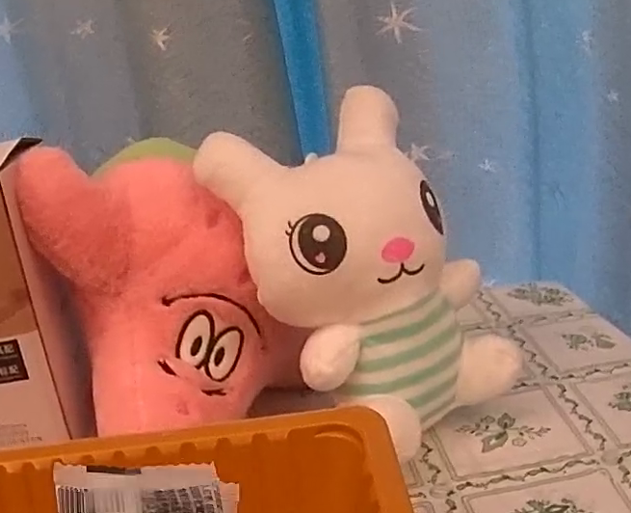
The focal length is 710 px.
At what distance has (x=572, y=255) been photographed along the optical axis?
0.642 m

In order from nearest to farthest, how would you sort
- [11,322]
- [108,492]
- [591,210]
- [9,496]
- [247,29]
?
[108,492]
[9,496]
[11,322]
[247,29]
[591,210]

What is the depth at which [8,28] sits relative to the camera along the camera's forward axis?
1.967ft

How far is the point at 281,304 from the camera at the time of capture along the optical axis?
367 millimetres

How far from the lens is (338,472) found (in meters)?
0.294

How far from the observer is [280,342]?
1.348ft

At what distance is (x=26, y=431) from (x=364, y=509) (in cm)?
21.8

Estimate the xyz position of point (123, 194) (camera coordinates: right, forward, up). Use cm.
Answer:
(-10.4, 39.1, 3.6)

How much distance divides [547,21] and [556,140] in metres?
0.102

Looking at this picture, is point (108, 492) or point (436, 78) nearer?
point (108, 492)

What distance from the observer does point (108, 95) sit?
61.1 cm

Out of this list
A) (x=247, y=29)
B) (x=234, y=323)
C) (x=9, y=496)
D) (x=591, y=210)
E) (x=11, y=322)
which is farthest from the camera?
(x=591, y=210)

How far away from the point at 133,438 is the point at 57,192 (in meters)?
0.145

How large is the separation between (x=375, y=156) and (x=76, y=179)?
0.160m

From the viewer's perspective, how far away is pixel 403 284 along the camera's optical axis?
368 millimetres

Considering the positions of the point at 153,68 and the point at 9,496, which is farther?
the point at 153,68

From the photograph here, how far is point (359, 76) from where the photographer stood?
0.545m

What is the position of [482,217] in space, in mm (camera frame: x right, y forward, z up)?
(137, 582, 36)

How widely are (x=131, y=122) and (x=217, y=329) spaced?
0.956 ft

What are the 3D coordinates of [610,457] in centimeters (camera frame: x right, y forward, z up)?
(16.6, 36.3, -9.8)

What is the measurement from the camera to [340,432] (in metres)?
0.297

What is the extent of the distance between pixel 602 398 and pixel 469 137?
231 mm

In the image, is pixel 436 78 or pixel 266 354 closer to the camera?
pixel 266 354
